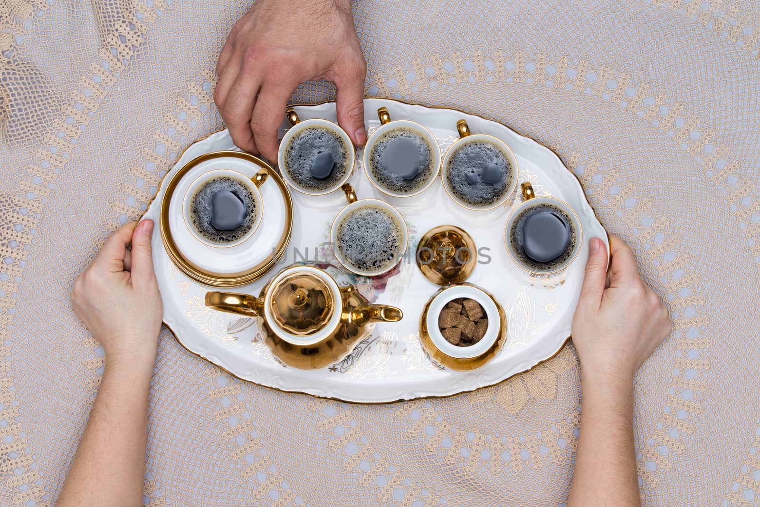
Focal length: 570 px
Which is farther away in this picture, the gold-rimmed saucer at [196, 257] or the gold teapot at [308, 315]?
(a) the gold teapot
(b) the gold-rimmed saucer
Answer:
b
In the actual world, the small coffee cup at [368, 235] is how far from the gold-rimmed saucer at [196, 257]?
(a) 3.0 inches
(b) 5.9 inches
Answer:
b
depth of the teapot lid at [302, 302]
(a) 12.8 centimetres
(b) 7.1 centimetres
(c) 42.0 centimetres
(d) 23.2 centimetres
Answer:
c
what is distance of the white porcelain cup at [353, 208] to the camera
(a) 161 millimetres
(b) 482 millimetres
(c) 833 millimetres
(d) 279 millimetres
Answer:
b
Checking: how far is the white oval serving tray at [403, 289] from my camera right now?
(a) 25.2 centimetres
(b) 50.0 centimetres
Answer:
b
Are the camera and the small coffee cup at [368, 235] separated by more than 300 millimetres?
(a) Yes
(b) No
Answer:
a
